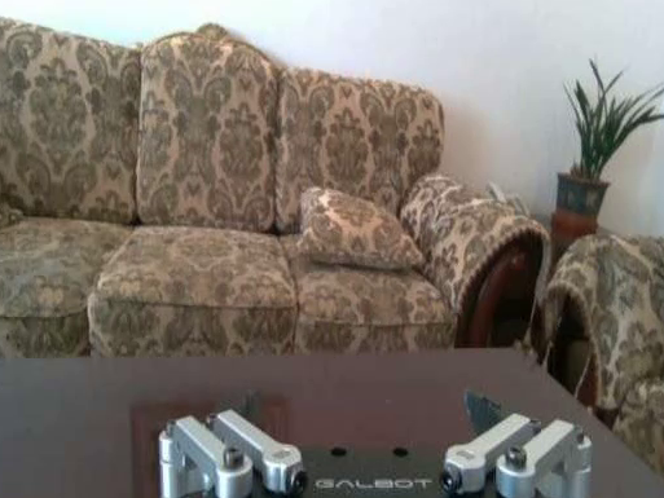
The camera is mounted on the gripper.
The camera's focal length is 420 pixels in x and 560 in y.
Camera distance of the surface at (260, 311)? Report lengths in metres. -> 1.167 metres
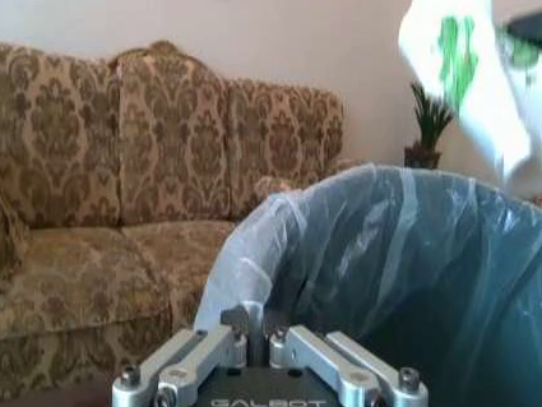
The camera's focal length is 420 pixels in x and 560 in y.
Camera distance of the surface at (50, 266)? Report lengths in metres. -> 1.198 metres
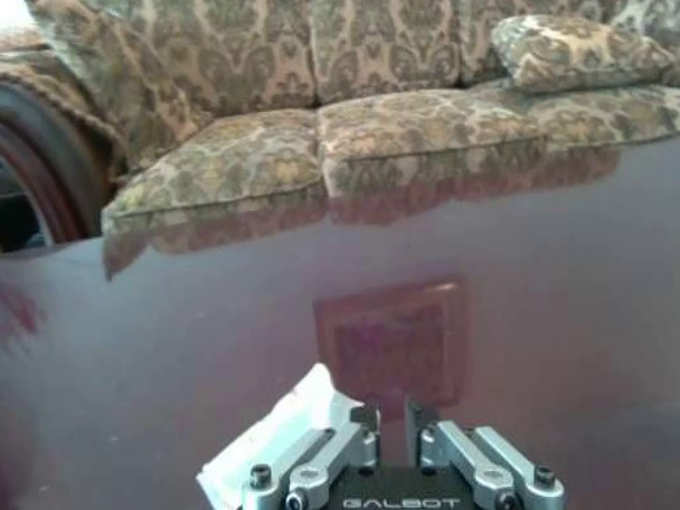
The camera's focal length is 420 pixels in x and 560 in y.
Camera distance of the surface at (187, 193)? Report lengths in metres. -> 0.998 metres
